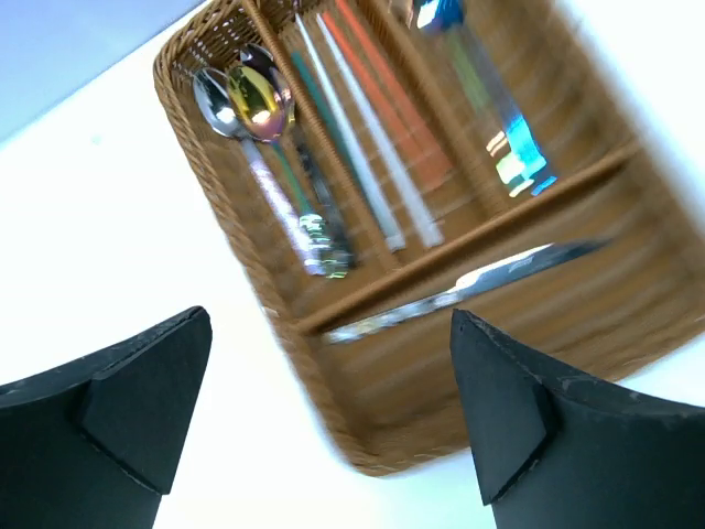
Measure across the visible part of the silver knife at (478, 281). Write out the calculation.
Physical span ~ 22.8 cm
Endpoints: (325, 339), (591, 239)
Span in pixels = sqrt((591 - 325)**2 + (339 - 239)**2) = 284 px
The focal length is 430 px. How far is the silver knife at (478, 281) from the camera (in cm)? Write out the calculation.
Distance = focal length * physical span / span in pixels = 430 * 22.8 / 284 = 34.5 cm
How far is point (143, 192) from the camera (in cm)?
42.9
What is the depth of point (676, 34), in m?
0.34
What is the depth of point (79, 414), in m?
0.08
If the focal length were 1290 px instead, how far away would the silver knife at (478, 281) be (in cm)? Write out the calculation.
Distance = focal length * physical span / span in pixels = 1290 * 22.8 / 284 = 103.6 cm
